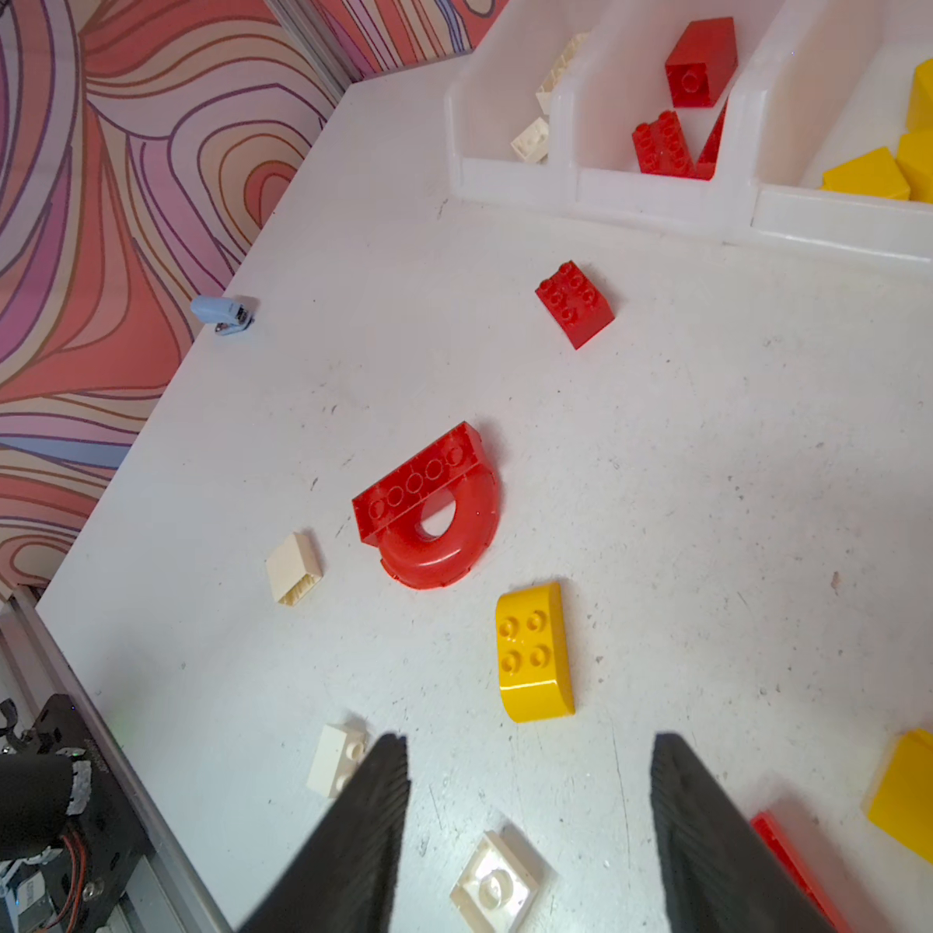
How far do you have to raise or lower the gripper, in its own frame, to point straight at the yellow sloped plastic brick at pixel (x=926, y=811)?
0.081 m down
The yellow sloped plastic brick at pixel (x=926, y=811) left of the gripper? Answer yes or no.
no
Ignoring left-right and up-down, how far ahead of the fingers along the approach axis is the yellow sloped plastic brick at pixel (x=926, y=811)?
0.043 m
